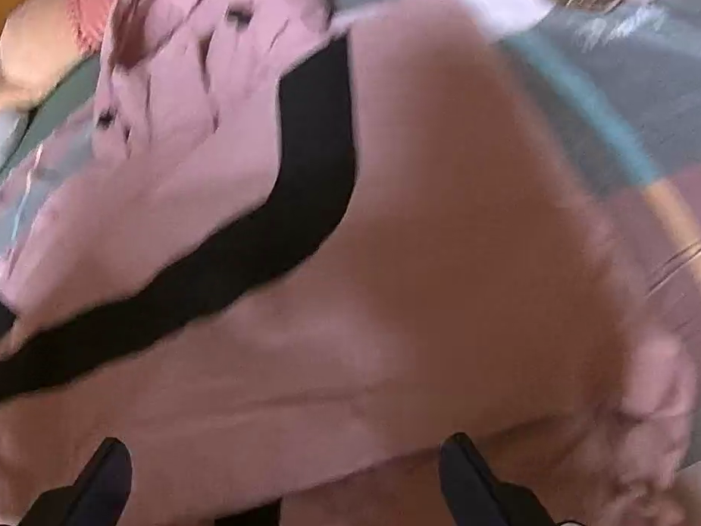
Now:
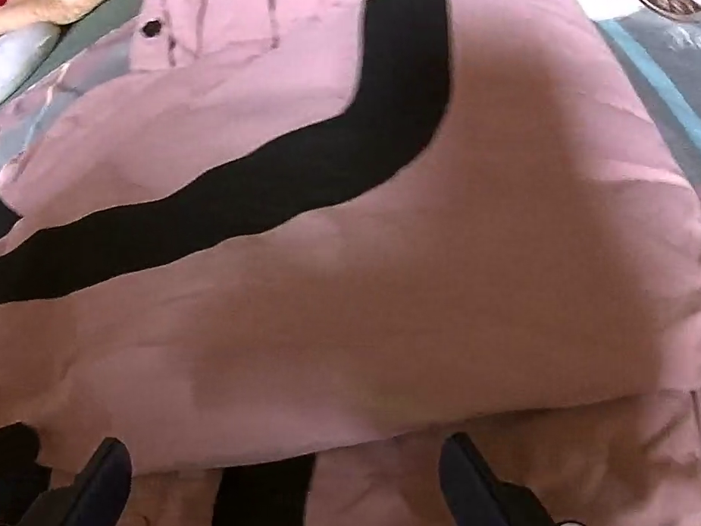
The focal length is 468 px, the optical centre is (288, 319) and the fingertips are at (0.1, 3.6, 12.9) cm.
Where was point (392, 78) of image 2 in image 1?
[308, 151]
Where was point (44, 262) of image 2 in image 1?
[46, 357]
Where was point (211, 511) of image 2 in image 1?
out of view
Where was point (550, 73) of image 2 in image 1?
[448, 120]
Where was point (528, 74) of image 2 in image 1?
[427, 127]
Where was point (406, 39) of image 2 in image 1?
[316, 111]
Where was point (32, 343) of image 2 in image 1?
[47, 429]
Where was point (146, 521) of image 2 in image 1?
out of view
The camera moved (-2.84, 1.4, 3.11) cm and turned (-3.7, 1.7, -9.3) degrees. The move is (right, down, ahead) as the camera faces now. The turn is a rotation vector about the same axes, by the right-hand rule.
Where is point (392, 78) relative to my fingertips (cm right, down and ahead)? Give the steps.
In image 1: (308, 151)
Lens distortion: too large to triangulate
Depth ≈ 18.7 cm
Right of the camera ≈ 4.6 cm
Down from the camera ≈ -10.8 cm
From the fingertips = (right, down, depth) - fingertips = (4.6, -10.8, 18.7) - (0.1, 3.6, 12.9) = (4.5, -14.4, 5.8) cm
Is that point where the fingertips would close? no
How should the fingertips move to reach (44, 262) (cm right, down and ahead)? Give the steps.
In image 1: (46, 357)
Lens distortion: too large to triangulate
Depth ≈ 23.8 cm
Right of the camera ≈ -13.9 cm
Down from the camera ≈ -3.2 cm
From the fingertips = (right, down, depth) - fingertips = (-13.9, -3.2, 23.8) - (0.1, 3.6, 12.9) = (-14.0, -6.8, 10.9) cm
Is that point where the fingertips would close? no
